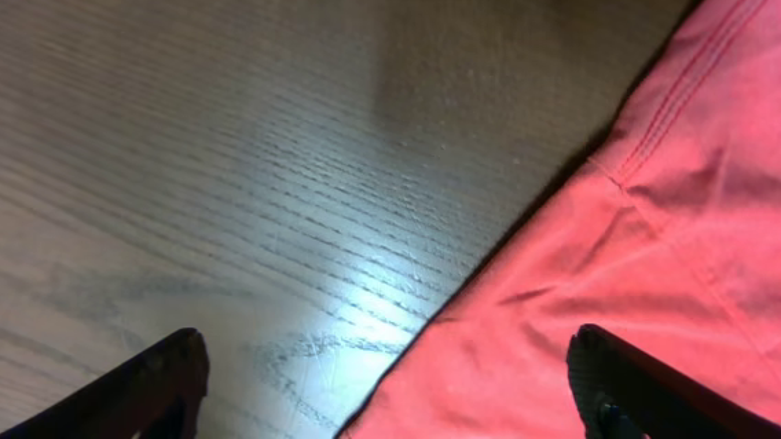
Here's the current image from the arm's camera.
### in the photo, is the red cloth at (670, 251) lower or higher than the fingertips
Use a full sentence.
The red cloth at (670, 251) is higher in the photo.

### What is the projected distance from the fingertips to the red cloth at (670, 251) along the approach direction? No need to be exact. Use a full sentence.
Moving straight along its axis, the tool tip reaches the level of the red cloth at (670, 251) after 9 cm.

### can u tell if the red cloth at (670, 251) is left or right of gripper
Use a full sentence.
In the photo, the red cloth at (670, 251) is found to the right of the gripper.

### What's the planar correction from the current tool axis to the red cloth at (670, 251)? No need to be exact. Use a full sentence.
In the end effector's frame, pointing the fingers straight at the red cloth at (670, 251) calls for a shift of 12 cm right and 3 cm down.

